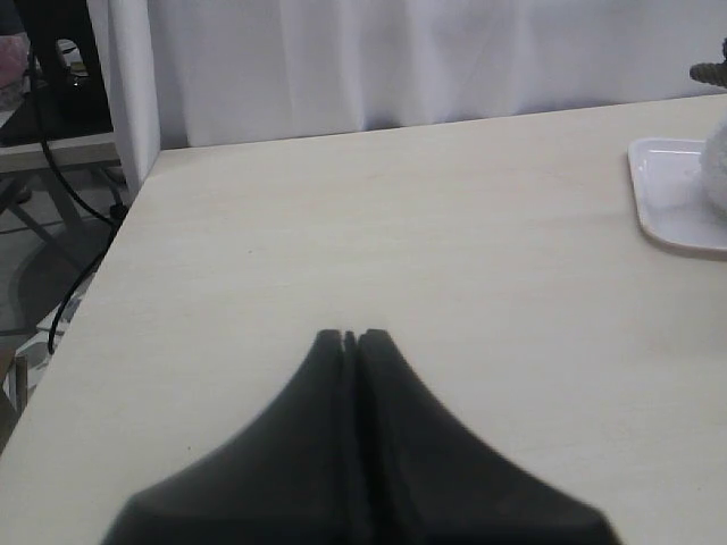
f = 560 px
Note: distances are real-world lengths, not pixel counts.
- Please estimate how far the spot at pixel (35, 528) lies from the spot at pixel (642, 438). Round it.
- roughly 32 cm
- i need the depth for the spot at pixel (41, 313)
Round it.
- roughly 144 cm
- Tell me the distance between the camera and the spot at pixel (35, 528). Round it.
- roughly 29 cm
